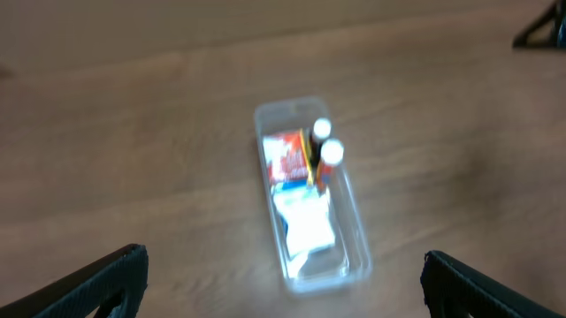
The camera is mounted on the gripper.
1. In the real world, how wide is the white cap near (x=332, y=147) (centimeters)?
3.4 cm.
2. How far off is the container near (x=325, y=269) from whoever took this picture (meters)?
0.500 m.
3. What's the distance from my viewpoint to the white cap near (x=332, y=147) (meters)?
0.441 m.
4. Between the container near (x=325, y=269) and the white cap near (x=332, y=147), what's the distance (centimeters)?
22.0 cm.
